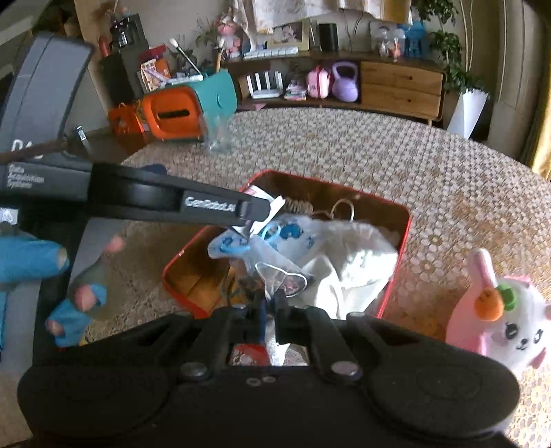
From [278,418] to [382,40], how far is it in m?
1.73

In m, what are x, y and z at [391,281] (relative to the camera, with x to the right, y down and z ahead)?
(0.090, 0.035, 0.177)

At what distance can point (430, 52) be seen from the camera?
1082 millimetres

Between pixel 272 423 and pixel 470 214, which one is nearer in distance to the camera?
pixel 272 423

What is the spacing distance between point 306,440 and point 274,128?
55.8 cm

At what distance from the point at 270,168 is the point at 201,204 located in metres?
0.32

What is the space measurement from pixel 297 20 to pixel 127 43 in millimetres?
1637

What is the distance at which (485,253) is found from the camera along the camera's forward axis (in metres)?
0.14

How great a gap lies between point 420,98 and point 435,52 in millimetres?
397

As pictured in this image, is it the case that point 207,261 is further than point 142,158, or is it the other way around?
point 142,158

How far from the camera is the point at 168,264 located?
0.22 metres

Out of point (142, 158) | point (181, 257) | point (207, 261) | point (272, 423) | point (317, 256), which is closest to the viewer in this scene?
point (272, 423)

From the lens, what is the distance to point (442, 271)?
23.7 cm

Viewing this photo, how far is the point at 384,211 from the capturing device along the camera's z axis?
242mm

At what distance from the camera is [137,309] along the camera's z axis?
0.872 ft

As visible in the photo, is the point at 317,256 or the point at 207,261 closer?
the point at 317,256

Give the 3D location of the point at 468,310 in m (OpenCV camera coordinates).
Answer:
(0.150, 0.058, 0.146)

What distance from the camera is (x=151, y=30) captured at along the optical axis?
1.64m

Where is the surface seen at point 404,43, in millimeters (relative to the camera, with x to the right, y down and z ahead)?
(808, -1158, 1073)

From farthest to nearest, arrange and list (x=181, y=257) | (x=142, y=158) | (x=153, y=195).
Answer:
(x=142, y=158) > (x=181, y=257) > (x=153, y=195)

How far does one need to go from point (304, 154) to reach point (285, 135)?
9.3cm

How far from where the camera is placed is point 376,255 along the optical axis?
167mm

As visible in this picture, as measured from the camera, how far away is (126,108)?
6.461 feet
